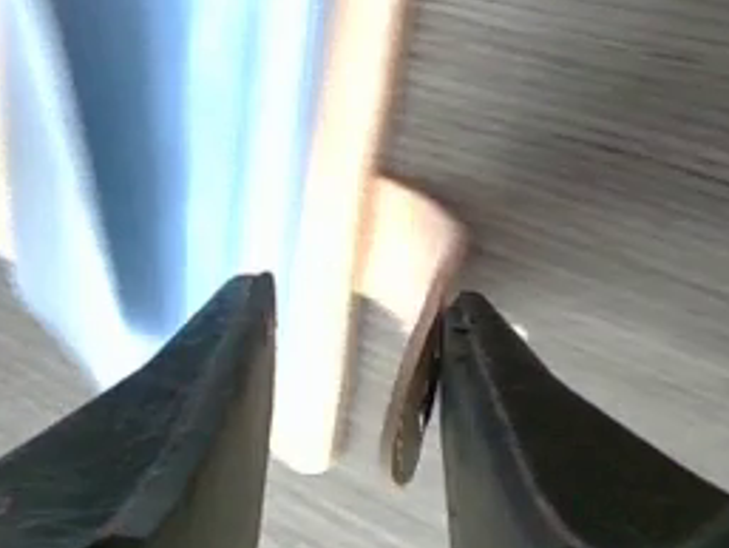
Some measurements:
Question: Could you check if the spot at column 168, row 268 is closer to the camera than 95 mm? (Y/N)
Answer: N

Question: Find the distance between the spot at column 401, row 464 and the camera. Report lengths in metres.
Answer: 0.185 m

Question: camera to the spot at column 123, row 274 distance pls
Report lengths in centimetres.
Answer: 20.7 cm

